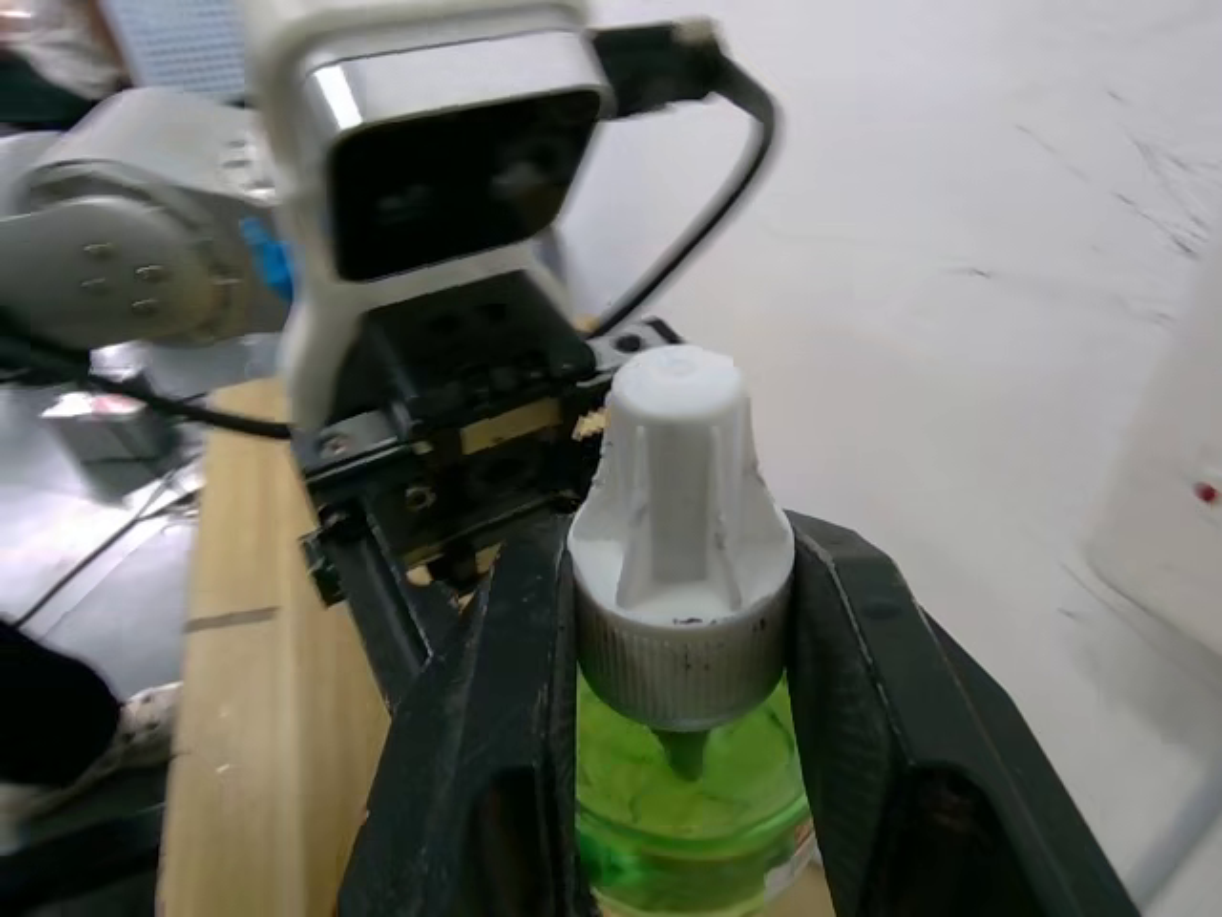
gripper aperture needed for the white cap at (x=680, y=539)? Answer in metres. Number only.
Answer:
0.025
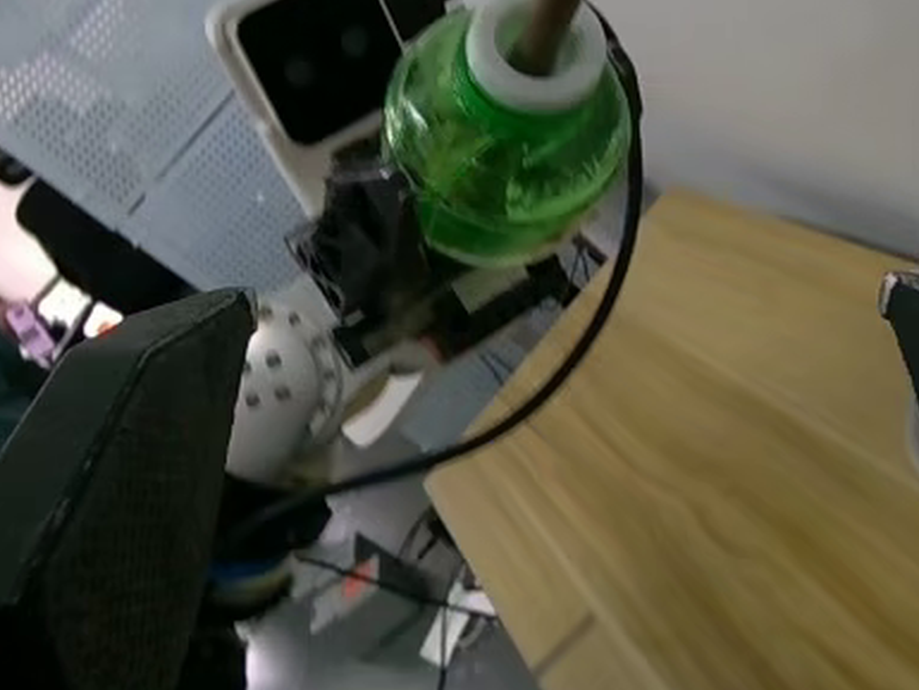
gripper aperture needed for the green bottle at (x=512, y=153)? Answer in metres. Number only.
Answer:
0.038
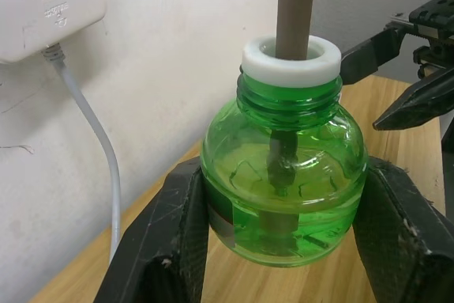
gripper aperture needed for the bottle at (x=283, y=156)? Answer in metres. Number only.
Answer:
0.042
